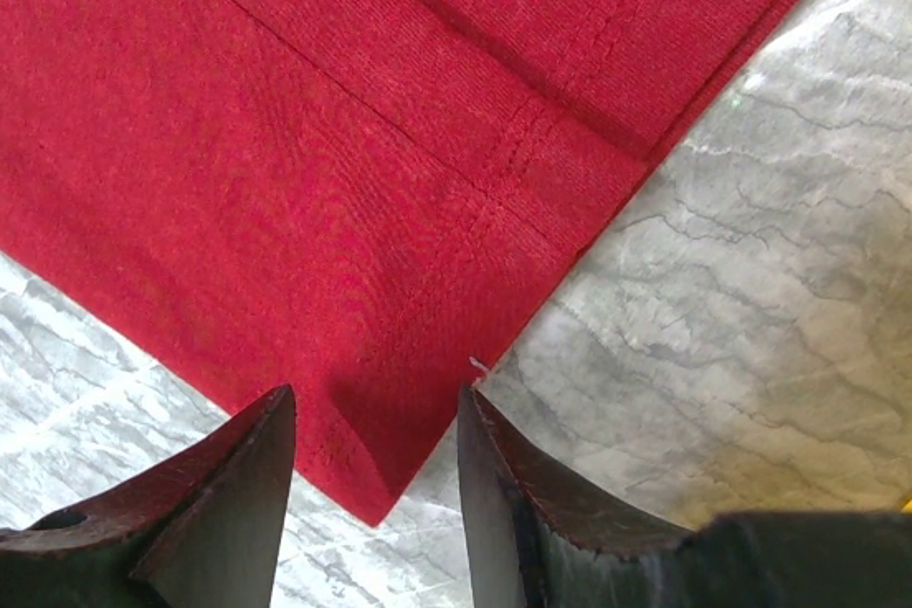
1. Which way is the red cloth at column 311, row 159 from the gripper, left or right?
Left.
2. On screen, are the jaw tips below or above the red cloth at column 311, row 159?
Below.
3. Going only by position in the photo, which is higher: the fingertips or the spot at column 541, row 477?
The fingertips.
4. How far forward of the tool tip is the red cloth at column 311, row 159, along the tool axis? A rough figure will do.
4 centimeters.
